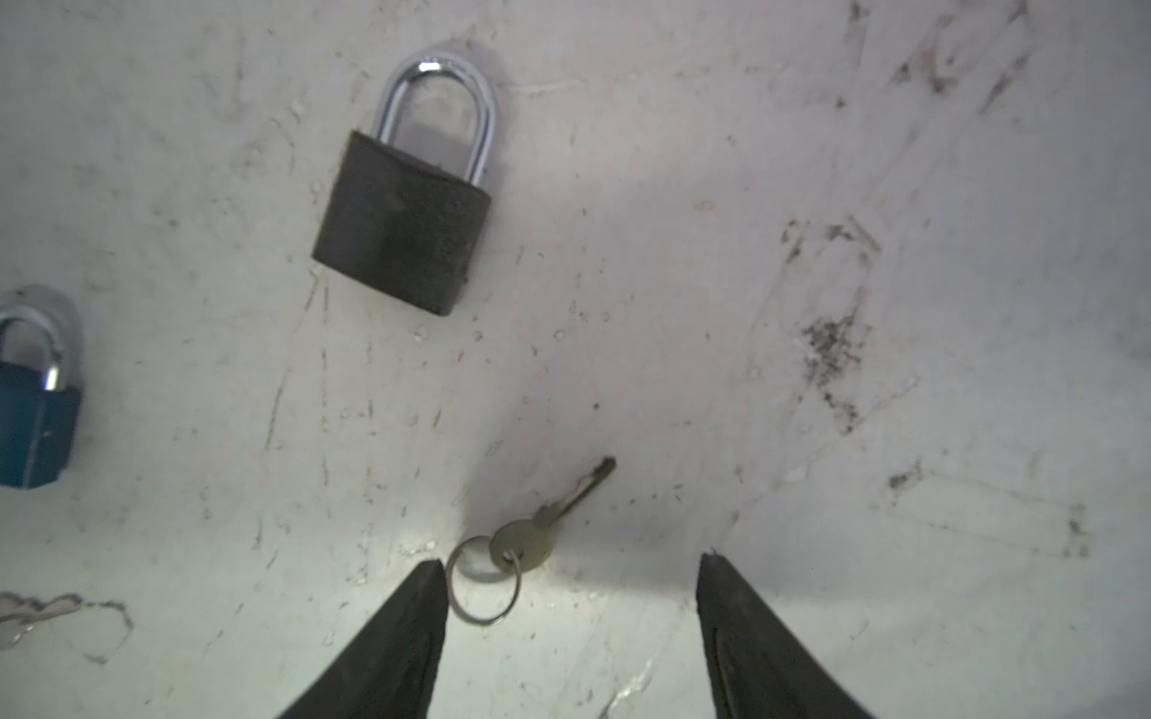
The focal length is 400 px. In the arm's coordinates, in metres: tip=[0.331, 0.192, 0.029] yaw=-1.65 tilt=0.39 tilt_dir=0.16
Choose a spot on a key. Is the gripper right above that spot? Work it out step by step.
Key: pixel (525, 537)
Going straight down, the gripper lands at: (568, 548)
Offset right in the picture ≈ -0.011 m
Offset up in the picture ≈ 0.003 m
Picture right, in the arm's axes = (cos(yaw), sin(yaw)) = (cos(-1.65), sin(-1.65)) = (-0.079, -0.997)
Picture up, in the arm's axes = (-sin(yaw), cos(yaw)) = (0.997, -0.079)
Move = offset right × picture right + offset up × picture up = -0.011 × (-0.079, -0.997) + 0.003 × (0.997, -0.079) = (0.004, 0.011) m
Goal = tip + move = (0.331, 0.192) + (0.004, 0.011) = (0.335, 0.203) m
Distance to move = √(0.004² + 0.011²) = 0.012 m
Lined up (within 0.02 m)? 0.012 < 0.02, so yes
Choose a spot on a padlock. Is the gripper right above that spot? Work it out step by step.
Padlock: pixel (405, 215)
Going straight down, the gripper lands at: (568, 548)
Offset right in the picture ≈ -0.034 m
Offset up in the picture ≈ 0.078 m
Picture right, in the arm's axes = (cos(yaw), sin(yaw)) = (cos(-1.65), sin(-1.65)) = (-0.079, -0.997)
Picture up, in the arm's axes = (-sin(yaw), cos(yaw)) = (0.997, -0.079)
Move = offset right × picture right + offset up × picture up = -0.034 × (-0.079, -0.997) + 0.078 × (0.997, -0.079) = (0.080, 0.028) m
Goal = tip + move = (0.331, 0.192) + (0.080, 0.028) = (0.411, 0.220) m
Distance to move = √(0.080² + 0.028²) = 0.085 m
Lined up (within 0.02 m)? 0.085 ≥ 0.02, so no
